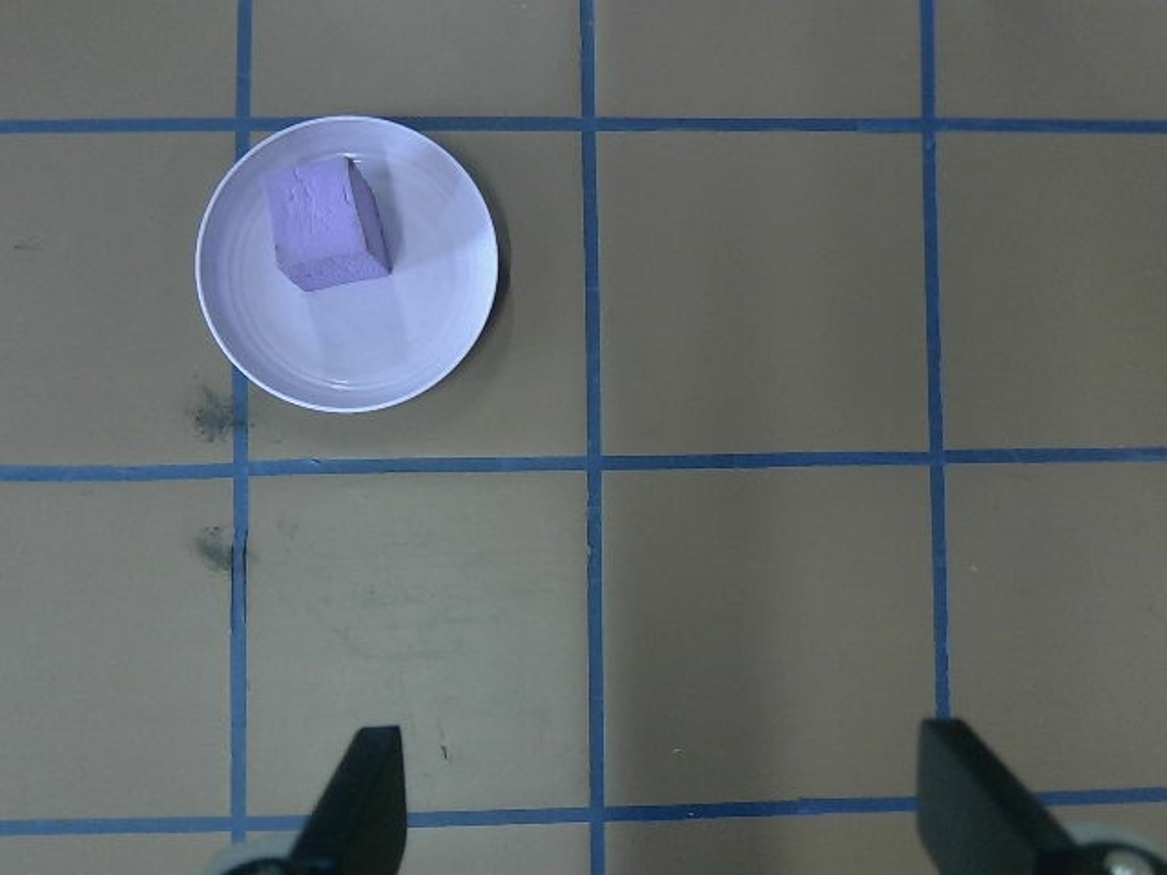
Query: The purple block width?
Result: About 6.6 cm
